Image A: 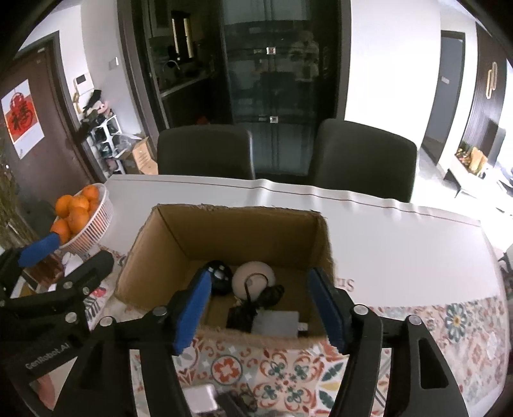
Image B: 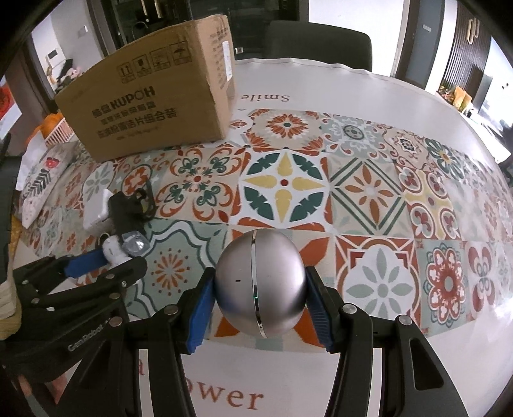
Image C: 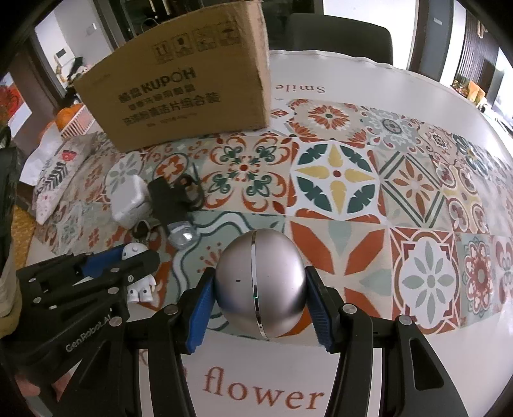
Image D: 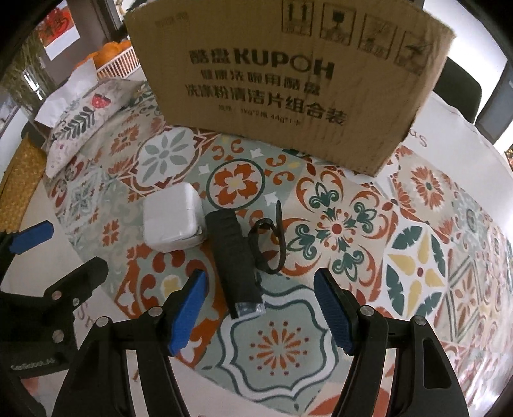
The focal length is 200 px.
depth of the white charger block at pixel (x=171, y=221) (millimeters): 125
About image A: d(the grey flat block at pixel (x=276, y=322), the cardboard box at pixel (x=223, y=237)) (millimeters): 147
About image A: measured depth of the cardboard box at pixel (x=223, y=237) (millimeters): 290
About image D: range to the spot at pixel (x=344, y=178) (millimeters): 163
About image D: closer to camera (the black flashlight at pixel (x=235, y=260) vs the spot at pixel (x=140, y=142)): black flashlight at pixel (x=235, y=260)
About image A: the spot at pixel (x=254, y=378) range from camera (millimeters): 228
